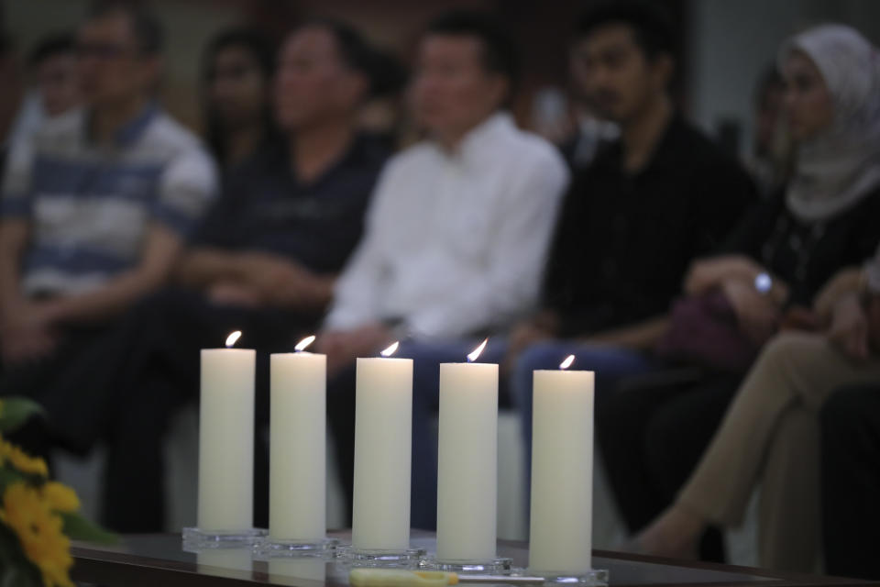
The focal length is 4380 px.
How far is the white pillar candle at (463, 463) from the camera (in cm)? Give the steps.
Edges: (469, 361), (466, 563)
Physical span ≈ 20.2 cm
Span in pixels = √((469 − 466)² + (563 − 361)²) = 202 px
Depth = focal length × physical span / span in pixels = 4380 × 20.2 / 202 = 438.0 cm
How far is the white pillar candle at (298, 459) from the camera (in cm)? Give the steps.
Edges: (298, 352), (297, 544)
Physical span ≈ 19.8 cm
Span in pixels = √((298 − 297)² + (544 − 352)²) = 192 px
Depth = focal length × physical span / span in pixels = 4380 × 19.8 / 192 = 451.7 cm
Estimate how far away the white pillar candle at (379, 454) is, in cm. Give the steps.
Edges: (384, 357), (381, 550)
Physical span ≈ 19.5 cm
Span in pixels = √((384 − 381)² + (550 − 357)²) = 193 px
Depth = focal length × physical span / span in pixels = 4380 × 19.5 / 193 = 442.5 cm
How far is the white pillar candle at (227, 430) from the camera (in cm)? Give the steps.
Edges: (228, 348), (224, 533)
Physical span ≈ 19.6 cm
Span in pixels = √((228 − 224)² + (533 − 348)²) = 185 px
Depth = focal length × physical span / span in pixels = 4380 × 19.6 / 185 = 464.0 cm
